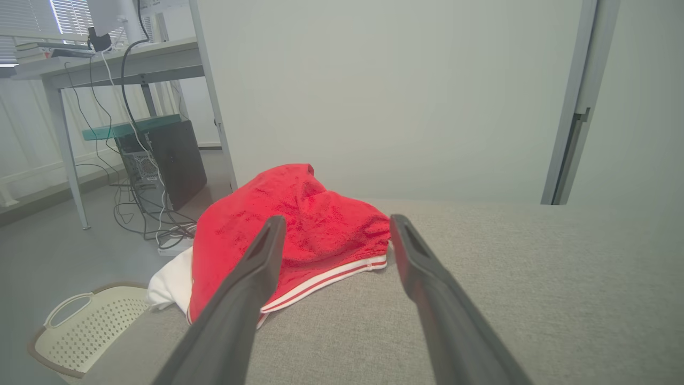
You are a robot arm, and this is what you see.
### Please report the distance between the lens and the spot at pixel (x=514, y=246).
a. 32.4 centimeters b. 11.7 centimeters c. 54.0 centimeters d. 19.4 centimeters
a

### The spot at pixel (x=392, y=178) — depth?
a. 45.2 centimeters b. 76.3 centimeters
b

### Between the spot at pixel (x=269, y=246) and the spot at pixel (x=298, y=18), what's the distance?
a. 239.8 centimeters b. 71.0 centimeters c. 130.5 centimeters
b

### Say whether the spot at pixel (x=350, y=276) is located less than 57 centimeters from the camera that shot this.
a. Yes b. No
a

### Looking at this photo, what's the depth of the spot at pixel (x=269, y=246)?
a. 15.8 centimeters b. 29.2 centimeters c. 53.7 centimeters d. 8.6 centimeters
d

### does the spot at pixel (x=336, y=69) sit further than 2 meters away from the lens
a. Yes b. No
b

